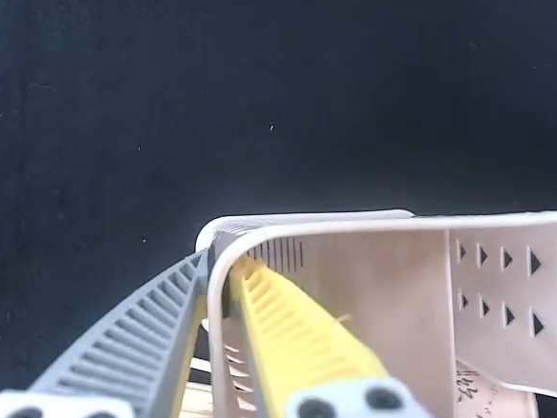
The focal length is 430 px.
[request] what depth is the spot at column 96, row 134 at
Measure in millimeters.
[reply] 250mm
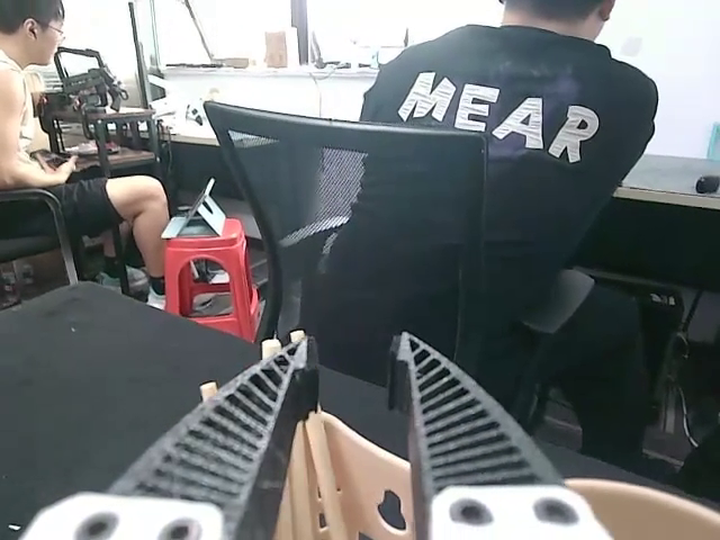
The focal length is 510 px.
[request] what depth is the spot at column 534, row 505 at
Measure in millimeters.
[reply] 76mm
